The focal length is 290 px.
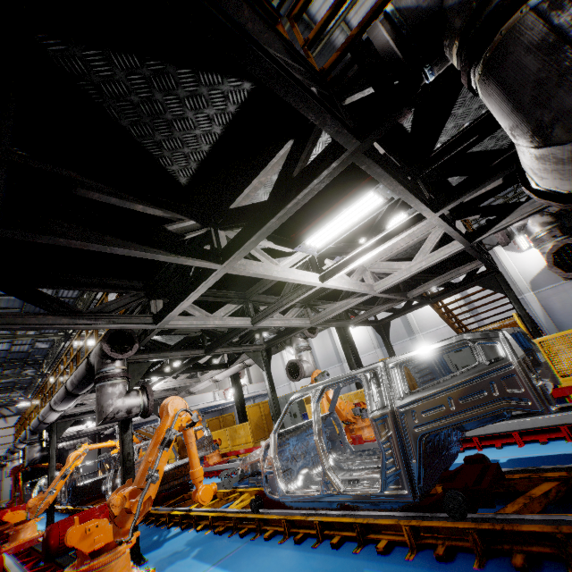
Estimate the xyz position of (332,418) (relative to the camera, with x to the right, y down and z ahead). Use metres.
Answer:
(0.91, 2.56, 5.52)

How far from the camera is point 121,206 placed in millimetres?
3264

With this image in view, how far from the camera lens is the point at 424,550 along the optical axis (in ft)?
9.55

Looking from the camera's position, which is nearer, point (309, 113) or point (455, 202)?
point (309, 113)

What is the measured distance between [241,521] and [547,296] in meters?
23.3

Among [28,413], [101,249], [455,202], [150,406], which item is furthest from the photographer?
[28,413]

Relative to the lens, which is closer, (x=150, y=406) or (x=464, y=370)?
(x=464, y=370)

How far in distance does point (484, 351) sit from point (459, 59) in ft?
7.42

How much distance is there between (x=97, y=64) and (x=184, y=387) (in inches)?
468

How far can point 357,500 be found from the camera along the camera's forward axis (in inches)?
127

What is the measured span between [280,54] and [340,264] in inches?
123

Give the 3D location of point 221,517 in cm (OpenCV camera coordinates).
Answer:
(-123, 440, 543)

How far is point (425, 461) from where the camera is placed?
2.94m

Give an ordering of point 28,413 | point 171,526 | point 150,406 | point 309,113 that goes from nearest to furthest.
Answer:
point 309,113 → point 150,406 → point 171,526 → point 28,413

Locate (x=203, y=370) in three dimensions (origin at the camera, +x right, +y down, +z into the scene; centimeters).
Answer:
(-267, 273, 925)

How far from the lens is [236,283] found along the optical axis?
5.91 metres

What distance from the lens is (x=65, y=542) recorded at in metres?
2.88

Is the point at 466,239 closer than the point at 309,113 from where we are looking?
No

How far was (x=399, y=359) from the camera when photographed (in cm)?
320

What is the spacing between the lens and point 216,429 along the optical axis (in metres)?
17.1

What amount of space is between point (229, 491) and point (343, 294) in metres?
5.53

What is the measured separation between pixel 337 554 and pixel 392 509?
0.90 m

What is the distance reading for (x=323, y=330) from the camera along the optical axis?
3150cm
